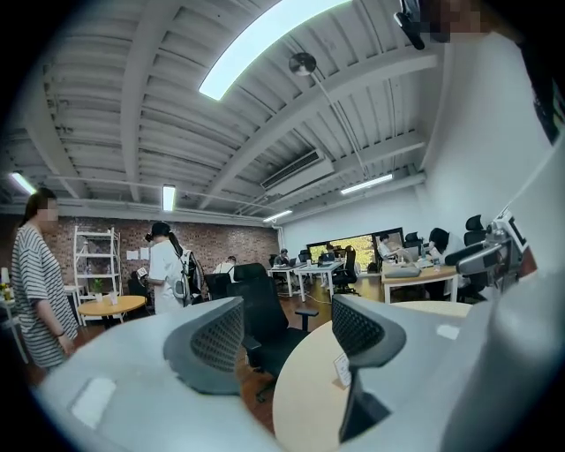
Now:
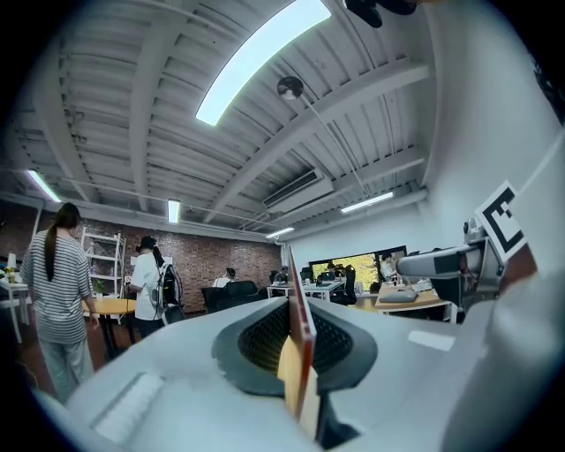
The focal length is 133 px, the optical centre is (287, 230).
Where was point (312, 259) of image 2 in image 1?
[309, 242]
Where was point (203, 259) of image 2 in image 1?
[201, 247]
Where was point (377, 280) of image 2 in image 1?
[374, 260]
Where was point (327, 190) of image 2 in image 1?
[326, 171]
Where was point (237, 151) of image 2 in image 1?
[237, 131]
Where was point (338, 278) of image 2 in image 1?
[338, 259]
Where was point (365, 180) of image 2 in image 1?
[365, 162]
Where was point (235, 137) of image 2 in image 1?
[234, 115]
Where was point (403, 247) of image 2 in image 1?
[400, 229]
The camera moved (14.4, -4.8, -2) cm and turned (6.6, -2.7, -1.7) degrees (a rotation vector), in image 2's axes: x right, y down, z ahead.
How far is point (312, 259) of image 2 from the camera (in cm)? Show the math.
In image 1: (309, 242)
Lens distortion: small
Without the rotation = (309, 242) rotated by (-6.6, 2.7, 1.7) degrees = (315, 259)
Disparity in x = 315 − 312 = 3 px, too small to triangulate
Depth by eye ≈ 495.7 cm
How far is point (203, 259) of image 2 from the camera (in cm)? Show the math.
In image 1: (201, 247)
Lens distortion: too large to triangulate
Depth by eye ≈ 356.6 cm
